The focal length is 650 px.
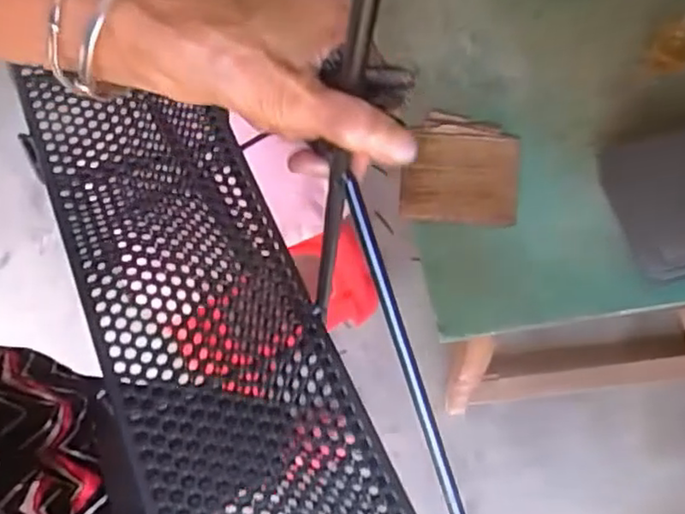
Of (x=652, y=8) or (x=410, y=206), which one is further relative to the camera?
(x=652, y=8)

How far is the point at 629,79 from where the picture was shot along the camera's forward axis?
794 mm

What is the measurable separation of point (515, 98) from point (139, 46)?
0.621 meters

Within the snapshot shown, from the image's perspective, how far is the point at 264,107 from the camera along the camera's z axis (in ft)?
0.927

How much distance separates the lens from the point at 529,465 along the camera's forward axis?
1.206 meters

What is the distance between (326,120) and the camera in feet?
0.890

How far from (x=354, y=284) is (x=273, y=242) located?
769mm

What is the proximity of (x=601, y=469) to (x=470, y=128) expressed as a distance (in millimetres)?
757

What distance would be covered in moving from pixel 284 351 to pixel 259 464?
0.078m

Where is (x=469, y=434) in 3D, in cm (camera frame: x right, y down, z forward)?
(23.4, 32.7, 119.5)

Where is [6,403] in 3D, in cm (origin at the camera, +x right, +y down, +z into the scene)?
(-21.2, 9.2, 41.4)

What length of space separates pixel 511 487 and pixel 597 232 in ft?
2.103

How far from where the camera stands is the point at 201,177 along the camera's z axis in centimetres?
51.2

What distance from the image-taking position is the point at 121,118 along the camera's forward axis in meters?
0.501

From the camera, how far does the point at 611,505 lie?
3.878 ft

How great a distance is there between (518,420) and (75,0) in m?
1.116

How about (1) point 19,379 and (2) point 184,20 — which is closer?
(2) point 184,20

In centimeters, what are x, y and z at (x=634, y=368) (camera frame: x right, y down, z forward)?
(52.6, 20.1, 116.2)

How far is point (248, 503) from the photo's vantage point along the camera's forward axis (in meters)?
0.387

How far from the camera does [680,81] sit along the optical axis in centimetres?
77.4

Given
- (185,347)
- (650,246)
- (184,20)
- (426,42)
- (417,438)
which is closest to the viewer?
(184,20)

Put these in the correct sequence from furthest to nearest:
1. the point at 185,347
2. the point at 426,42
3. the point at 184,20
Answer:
1. the point at 426,42
2. the point at 185,347
3. the point at 184,20

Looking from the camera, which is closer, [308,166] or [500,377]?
[308,166]
